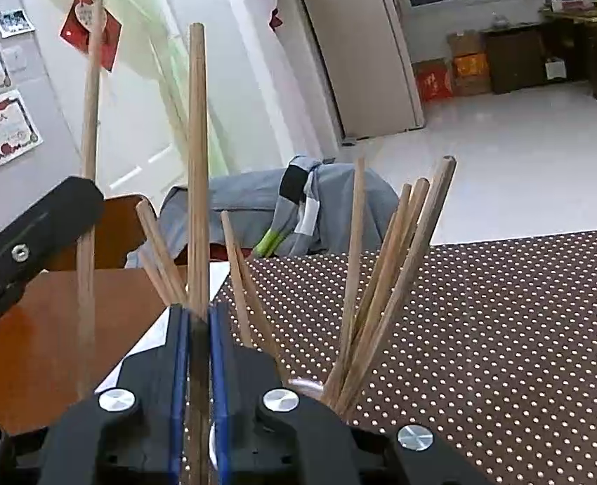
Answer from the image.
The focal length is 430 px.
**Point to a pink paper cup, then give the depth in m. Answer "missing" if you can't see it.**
missing

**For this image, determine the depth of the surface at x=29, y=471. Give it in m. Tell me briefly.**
Looks like 0.058 m.

